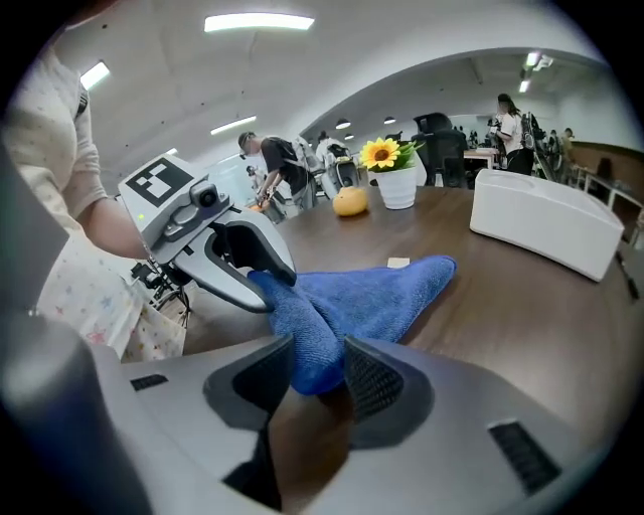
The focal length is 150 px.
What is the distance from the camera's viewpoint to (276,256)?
0.143 m

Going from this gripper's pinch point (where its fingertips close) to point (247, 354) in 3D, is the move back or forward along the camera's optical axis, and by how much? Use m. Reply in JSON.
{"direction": "back", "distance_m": 0.035}

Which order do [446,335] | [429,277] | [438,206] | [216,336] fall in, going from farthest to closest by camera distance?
[438,206] > [216,336] > [429,277] > [446,335]

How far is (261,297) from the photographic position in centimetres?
11.9

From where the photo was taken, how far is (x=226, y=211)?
15.1cm

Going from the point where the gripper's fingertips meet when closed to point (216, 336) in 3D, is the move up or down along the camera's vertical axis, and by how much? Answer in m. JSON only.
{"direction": "down", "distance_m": 0.058}

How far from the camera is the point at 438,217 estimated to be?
26.6 cm

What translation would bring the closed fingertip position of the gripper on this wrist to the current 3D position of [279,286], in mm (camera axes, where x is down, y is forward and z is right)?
(-29, 39, -35)

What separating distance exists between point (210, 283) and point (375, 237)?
0.862ft

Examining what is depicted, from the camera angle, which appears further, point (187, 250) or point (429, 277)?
point (429, 277)

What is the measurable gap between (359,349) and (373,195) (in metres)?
0.559

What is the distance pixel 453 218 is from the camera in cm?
24.6

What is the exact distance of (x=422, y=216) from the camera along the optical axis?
28.8 cm

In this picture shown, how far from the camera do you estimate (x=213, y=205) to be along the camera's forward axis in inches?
5.27

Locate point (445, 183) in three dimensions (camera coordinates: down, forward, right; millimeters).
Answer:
(-700, 1047, 1104)

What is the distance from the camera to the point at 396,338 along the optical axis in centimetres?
12.2

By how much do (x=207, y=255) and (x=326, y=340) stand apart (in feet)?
0.414

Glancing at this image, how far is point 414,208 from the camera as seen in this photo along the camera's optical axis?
13.14 inches

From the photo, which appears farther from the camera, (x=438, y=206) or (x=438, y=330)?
(x=438, y=206)

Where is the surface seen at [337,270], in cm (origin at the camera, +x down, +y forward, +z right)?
(1.3, 23.2, 2.5)

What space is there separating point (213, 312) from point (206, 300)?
6.7 centimetres

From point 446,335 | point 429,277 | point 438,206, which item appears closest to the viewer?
point 446,335

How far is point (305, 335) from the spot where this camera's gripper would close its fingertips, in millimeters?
8

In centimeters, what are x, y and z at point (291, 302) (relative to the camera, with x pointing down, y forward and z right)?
(3.4, 12.5, -2.6)

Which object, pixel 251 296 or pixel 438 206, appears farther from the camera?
pixel 438 206

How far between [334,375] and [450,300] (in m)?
0.136

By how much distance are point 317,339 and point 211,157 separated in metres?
5.401
